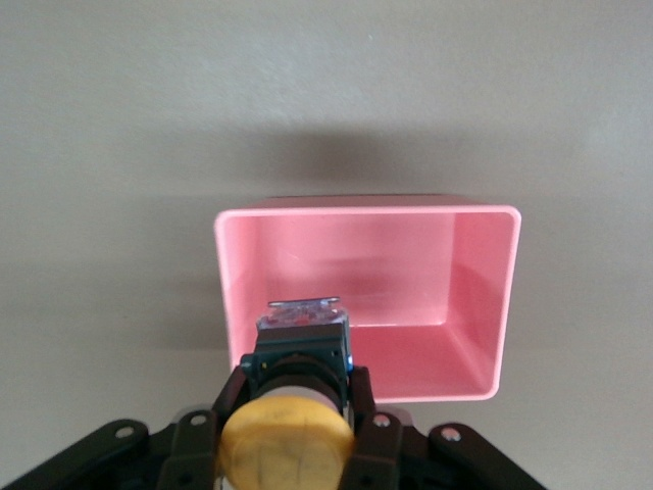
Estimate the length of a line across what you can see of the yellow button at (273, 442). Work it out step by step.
Physical size ~ 3.7 cm
Endpoints: (220, 442), (354, 442)
Apparent size = 354 - 220 = 134 px
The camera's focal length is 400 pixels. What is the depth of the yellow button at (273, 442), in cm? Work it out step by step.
Depth = focal length * physical size / apparent size = 400 * 3.7 / 134 = 11.0 cm
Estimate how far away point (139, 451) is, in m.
0.11
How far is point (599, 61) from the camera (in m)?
0.23
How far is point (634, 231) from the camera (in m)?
0.27
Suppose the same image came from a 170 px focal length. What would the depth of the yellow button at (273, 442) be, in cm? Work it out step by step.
Depth = focal length * physical size / apparent size = 170 * 3.7 / 134 = 4.7 cm
